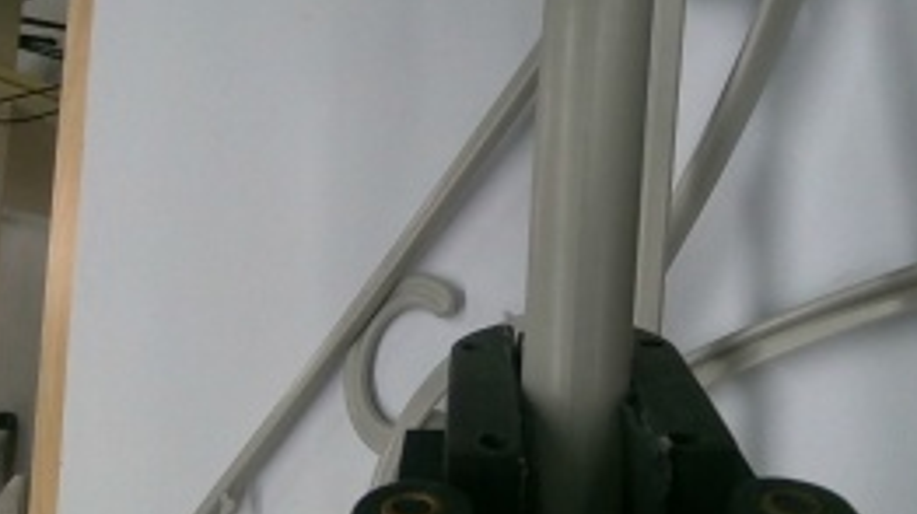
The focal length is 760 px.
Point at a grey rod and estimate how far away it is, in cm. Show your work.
Pixel: (582, 358)
Edge pixels: (527, 343), (628, 349)
Size in the image = √((628 − 527)² + (349 − 343)²) = 101 px
True size ≈ 1.2 cm
Distance = focal length × true size / size in the image = 760 × 1.2 / 101 = 9.0 cm
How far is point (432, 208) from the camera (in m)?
0.265
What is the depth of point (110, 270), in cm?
43.0
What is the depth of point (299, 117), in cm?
33.2
